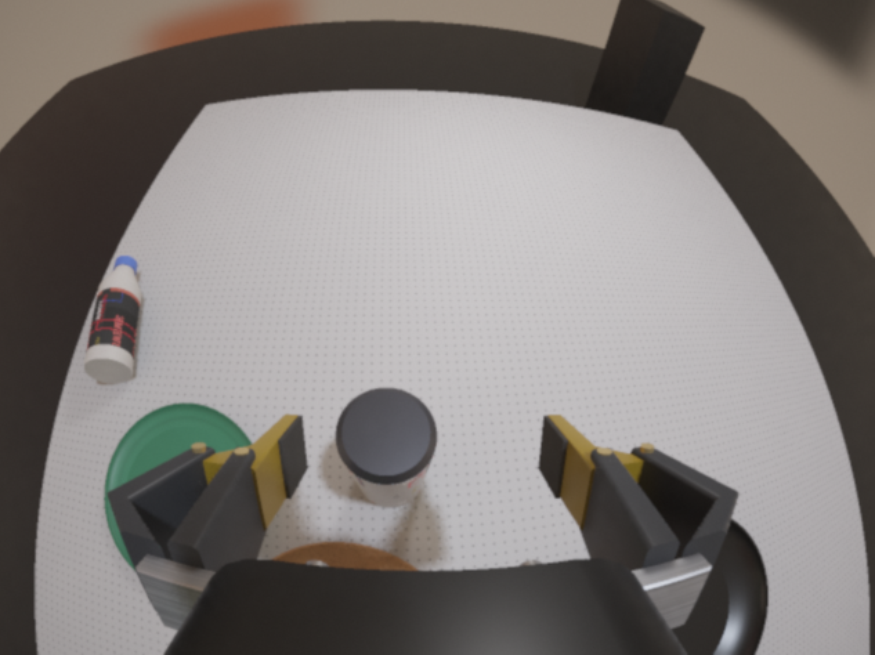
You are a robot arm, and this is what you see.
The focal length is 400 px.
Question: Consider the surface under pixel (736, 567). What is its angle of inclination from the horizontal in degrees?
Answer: 26

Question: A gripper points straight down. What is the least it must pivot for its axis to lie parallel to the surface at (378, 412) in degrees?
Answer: 90

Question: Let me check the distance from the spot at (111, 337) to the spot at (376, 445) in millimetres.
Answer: 303

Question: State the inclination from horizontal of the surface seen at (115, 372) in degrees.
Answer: 90

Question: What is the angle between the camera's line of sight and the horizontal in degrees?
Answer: 58

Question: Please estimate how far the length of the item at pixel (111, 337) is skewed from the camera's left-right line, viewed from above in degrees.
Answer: 73

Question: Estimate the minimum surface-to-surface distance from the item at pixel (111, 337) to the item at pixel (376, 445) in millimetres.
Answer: 244

